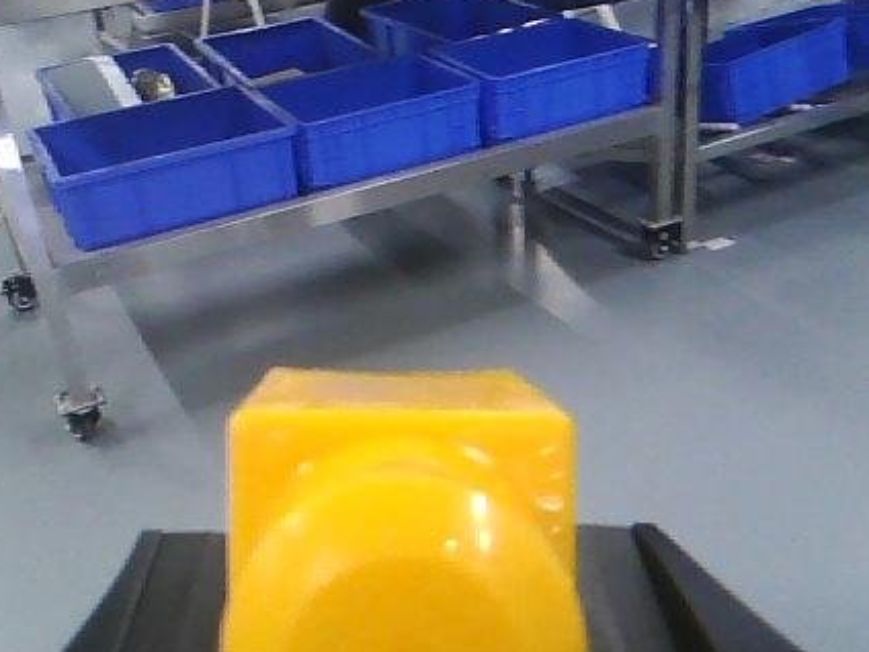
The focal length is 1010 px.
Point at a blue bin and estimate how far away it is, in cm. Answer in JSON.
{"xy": [140, 171], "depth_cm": 188.0}
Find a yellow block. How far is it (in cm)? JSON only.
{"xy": [404, 622], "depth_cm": 7.9}
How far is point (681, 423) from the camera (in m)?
1.916
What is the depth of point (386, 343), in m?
2.294
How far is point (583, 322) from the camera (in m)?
2.288
